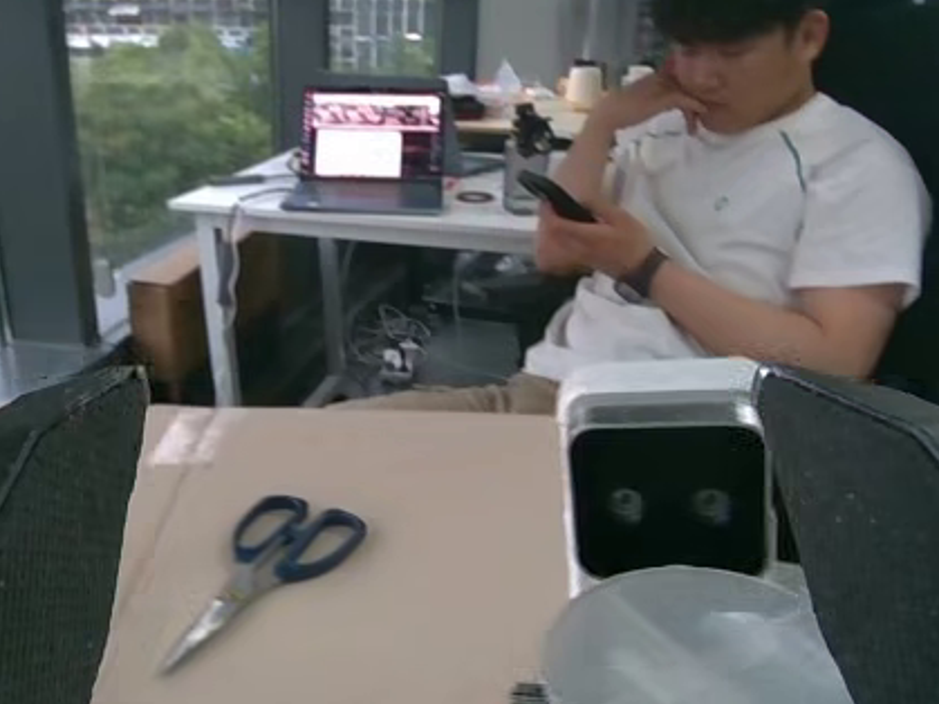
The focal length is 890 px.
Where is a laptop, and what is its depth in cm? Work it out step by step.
Position in the image: (377, 140)
Endpoints: (303, 147), (444, 153)
Apparent size = √((444 − 303)² + (153 − 147)²) = 141 px
Physical size ≈ 27.5 cm
Distance = focal length × physical size ÷ apparent size = 890 × 27.5 ÷ 141 = 173.6 cm
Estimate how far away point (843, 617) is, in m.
0.083
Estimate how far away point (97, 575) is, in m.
0.085
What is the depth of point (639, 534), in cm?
17.4
